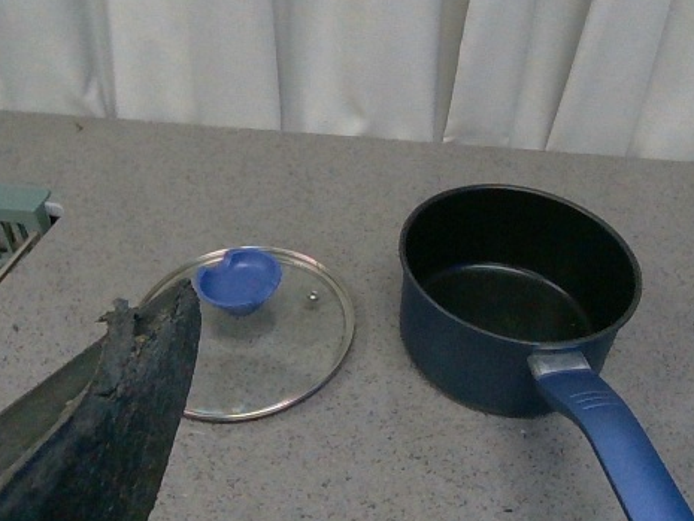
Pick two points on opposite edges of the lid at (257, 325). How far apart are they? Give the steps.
Actual size ~ 12.3 cm
Edge pixels: (232, 250), (284, 407)
Apparent size = sqrt((284 - 232)**2 + (407 - 250)**2) = 165 px
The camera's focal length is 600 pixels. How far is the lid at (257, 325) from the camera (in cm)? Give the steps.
Distance from the camera = focal length * actual size / apparent size = 600 * 12.3 / 165 = 44.7 cm
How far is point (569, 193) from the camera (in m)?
0.648
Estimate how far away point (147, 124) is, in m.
0.719
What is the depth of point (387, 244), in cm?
55.7
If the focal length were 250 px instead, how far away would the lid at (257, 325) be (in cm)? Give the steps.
Distance from the camera = focal length * actual size / apparent size = 250 * 12.3 / 165 = 18.6 cm
